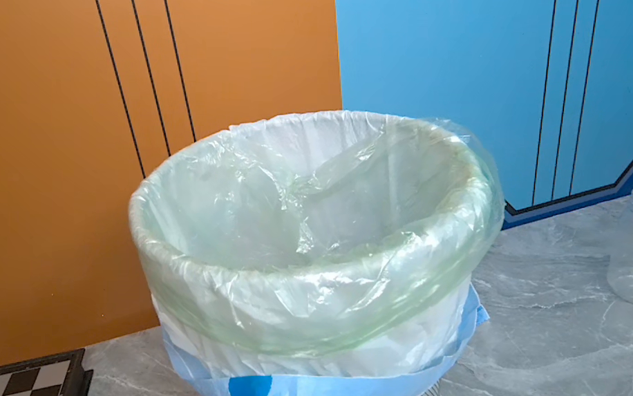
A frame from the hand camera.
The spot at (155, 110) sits 0.56 m from the camera.
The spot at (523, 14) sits 0.67 m from the camera.
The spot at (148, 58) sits 0.53 m from the camera.
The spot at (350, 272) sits 0.24 m from the camera.
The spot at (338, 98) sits 0.63 m from the camera.
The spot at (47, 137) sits 0.53 m from the camera.
